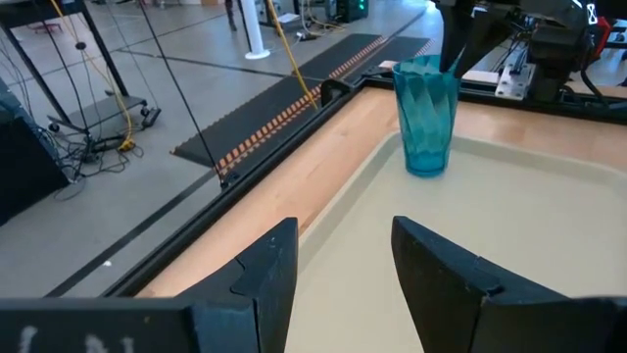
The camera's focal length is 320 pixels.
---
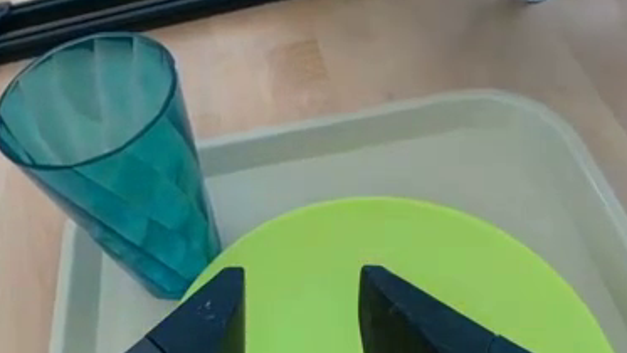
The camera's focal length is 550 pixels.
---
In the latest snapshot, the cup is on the left.
